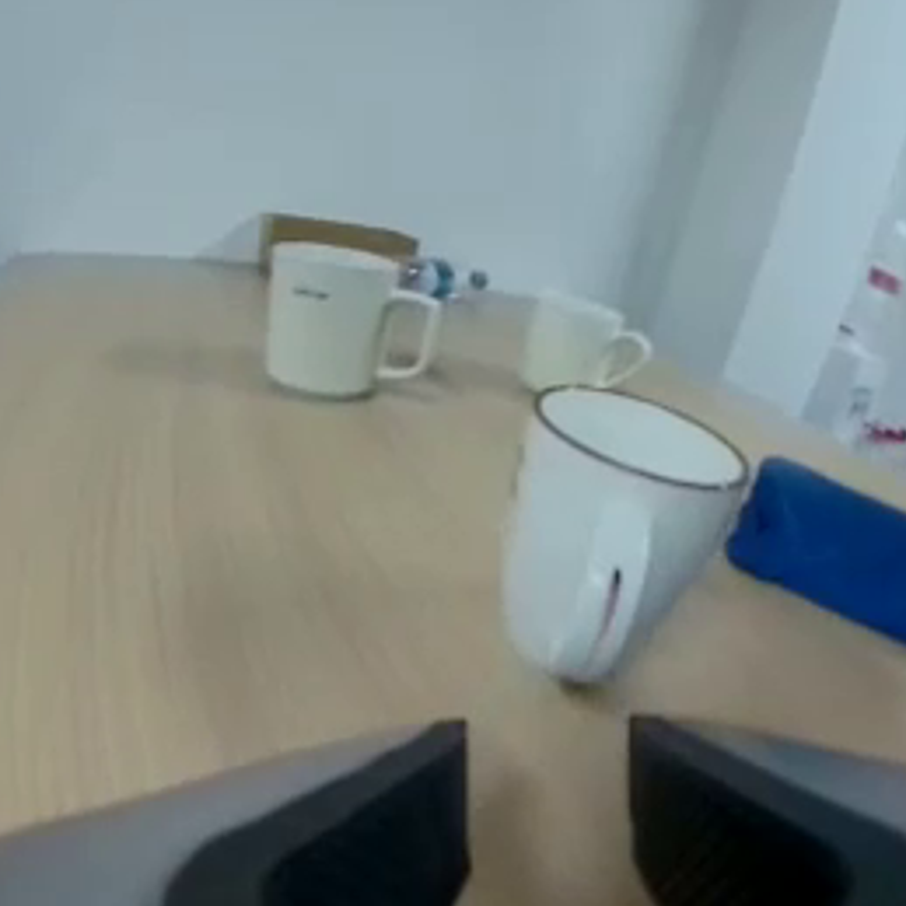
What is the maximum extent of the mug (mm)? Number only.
109
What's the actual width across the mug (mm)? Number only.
65
